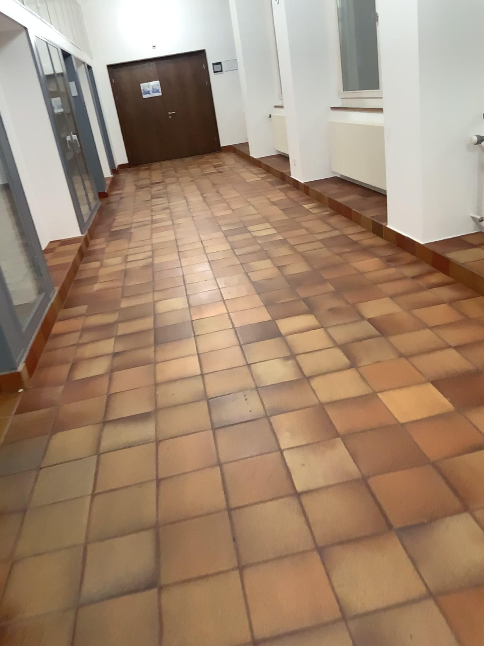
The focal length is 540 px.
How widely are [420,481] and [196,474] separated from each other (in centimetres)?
82

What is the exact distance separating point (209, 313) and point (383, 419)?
1.62 m

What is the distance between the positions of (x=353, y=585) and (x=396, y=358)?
1317 millimetres

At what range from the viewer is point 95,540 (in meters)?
1.83

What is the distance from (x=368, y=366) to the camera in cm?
261

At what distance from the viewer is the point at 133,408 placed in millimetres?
2580

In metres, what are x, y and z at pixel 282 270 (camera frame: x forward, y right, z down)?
(4.12, 0.32, -0.35)

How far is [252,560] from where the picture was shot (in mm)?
1649

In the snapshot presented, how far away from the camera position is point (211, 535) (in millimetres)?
1770

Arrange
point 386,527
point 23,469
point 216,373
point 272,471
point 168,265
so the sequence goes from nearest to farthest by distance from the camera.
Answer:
point 386,527 < point 272,471 < point 23,469 < point 216,373 < point 168,265

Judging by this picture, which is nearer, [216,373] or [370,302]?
[216,373]

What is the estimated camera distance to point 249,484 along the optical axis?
1.97m

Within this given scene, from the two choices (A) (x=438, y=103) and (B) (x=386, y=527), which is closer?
(B) (x=386, y=527)

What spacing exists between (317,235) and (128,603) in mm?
3779

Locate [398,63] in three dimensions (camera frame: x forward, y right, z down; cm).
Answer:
(362, 106, -171)

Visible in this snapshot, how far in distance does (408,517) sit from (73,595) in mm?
1069

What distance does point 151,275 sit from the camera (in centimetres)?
446

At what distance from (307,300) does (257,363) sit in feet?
2.76

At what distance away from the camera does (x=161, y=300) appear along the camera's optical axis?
3.90 meters

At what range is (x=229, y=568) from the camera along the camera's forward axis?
163 centimetres

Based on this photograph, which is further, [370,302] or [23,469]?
[370,302]

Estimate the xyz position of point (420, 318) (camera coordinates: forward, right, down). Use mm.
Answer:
(2986, 1003, 11)

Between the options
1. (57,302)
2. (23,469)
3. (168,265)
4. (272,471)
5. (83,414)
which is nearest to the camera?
(272,471)
